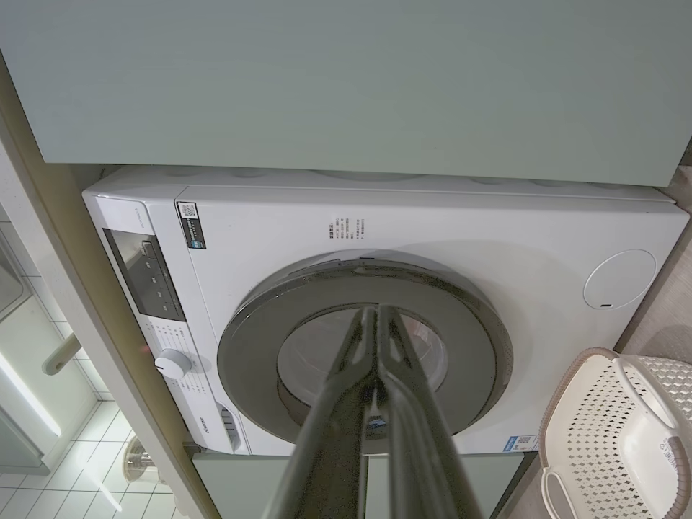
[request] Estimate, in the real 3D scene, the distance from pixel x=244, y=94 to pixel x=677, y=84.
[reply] Roughly 49.0 centimeters in a straight line.
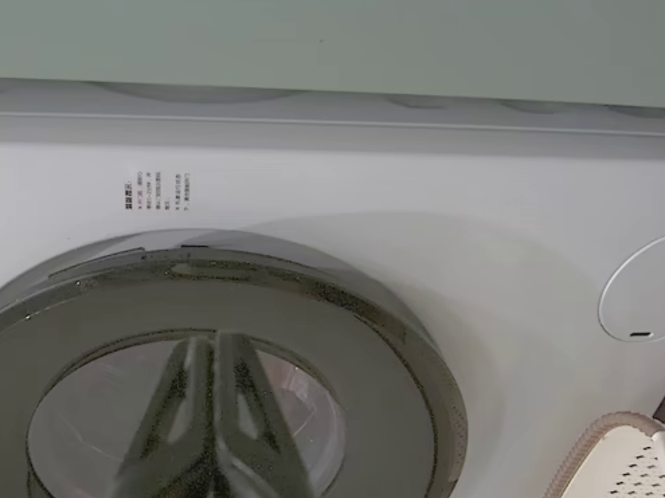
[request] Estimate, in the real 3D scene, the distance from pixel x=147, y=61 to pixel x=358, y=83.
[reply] Roughly 13.9 centimeters in a straight line.
